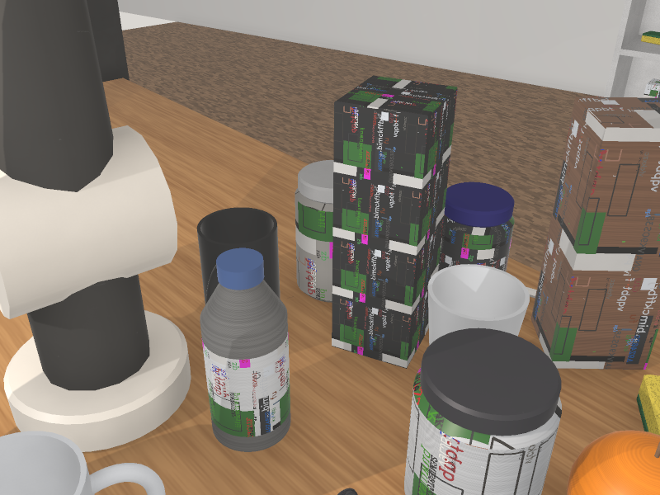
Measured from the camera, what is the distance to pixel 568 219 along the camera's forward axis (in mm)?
511

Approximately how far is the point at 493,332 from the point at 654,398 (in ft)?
0.54

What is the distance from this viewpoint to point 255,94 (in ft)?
11.60

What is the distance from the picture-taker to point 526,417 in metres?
0.35

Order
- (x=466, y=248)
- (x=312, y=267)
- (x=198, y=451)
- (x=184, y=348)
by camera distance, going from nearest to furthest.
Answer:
1. (x=198, y=451)
2. (x=184, y=348)
3. (x=466, y=248)
4. (x=312, y=267)

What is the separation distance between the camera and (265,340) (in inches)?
16.74

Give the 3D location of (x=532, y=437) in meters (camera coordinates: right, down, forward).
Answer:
(0.110, 0.103, 0.359)

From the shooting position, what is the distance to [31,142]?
1.249 feet

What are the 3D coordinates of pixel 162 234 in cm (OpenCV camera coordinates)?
(-11.1, -0.8, 43.8)

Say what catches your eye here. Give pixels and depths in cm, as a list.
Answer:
- jar [482, 416]: 35.0 cm

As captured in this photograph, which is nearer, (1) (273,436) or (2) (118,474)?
(2) (118,474)

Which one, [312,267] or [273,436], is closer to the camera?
[273,436]

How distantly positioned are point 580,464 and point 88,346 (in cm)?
32.6

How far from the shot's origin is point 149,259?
44.5 cm

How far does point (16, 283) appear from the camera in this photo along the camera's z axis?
0.39m

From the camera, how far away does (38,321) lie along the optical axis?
1.470 feet

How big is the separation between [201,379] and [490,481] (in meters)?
0.26

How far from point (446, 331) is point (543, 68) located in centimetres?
354.3
